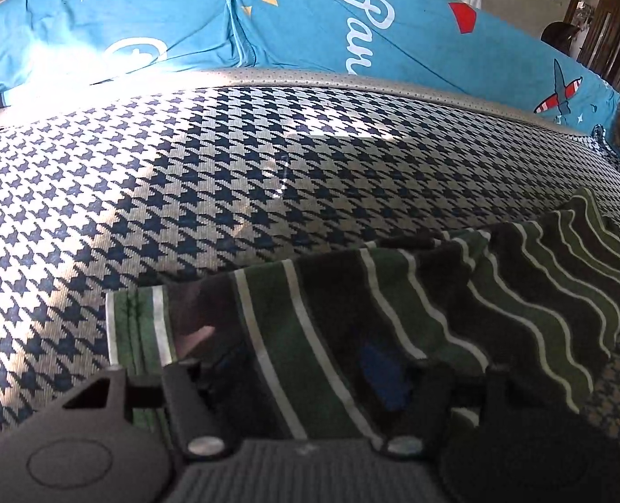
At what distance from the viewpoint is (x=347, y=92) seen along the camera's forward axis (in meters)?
0.386

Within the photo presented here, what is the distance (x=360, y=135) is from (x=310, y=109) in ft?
0.205

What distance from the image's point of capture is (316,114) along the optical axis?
32.9 cm

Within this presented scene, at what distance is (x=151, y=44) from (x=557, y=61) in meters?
0.724

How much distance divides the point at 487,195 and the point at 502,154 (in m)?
0.115

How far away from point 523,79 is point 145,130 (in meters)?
0.617

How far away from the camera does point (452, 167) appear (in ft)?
1.042

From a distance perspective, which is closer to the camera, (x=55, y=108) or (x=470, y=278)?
(x=470, y=278)

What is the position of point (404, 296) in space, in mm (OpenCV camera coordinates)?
(58, 27, 198)

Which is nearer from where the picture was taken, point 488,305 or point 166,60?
point 488,305

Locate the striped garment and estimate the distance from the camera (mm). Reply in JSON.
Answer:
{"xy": [388, 318], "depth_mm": 189}

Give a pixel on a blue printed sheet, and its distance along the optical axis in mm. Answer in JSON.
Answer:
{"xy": [298, 25], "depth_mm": 352}

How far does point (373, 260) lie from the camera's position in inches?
8.07

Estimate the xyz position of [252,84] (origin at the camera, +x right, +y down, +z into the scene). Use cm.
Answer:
(-6.6, -19.7, 35.8)

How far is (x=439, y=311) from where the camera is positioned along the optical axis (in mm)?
196

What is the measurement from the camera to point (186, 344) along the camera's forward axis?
0.506ft

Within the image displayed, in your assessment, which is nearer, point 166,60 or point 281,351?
point 281,351

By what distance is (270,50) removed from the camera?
0.360 meters

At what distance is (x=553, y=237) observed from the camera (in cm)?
25.4
